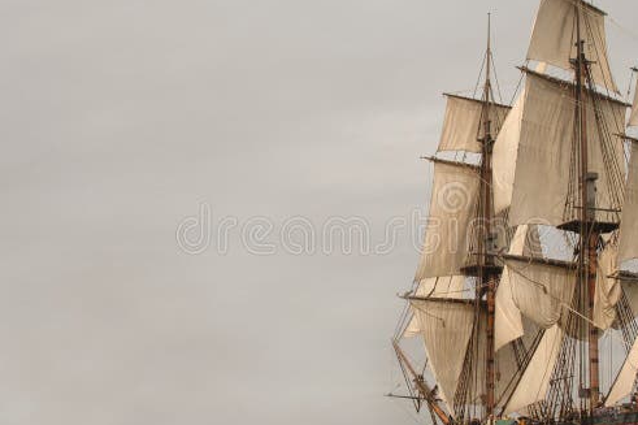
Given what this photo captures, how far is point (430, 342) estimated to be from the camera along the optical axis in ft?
247

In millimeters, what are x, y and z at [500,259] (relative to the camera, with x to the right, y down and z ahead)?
(13908, 3576, 70797)

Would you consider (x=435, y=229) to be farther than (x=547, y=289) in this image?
Yes

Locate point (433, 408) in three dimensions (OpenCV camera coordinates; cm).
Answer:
(924, 1584, 7501)

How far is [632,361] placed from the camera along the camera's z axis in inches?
2217

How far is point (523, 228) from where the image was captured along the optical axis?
73.1m

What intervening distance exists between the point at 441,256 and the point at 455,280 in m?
2.45

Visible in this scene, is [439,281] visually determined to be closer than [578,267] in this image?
No

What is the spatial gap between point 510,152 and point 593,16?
1293 centimetres

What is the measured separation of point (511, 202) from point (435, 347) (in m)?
15.1

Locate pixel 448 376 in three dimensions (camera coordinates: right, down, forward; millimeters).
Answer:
(10418, 13119, 74396)

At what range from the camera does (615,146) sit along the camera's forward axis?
227ft

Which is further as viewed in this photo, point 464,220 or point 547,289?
point 464,220

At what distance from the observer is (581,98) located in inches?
2696

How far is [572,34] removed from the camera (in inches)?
2732

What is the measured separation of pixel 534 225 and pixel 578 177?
5.56 m

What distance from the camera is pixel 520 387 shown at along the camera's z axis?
6424cm

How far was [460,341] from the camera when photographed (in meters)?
75.5

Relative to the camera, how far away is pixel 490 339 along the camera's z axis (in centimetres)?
7533

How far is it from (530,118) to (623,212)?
31.9 feet

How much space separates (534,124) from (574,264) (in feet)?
35.0
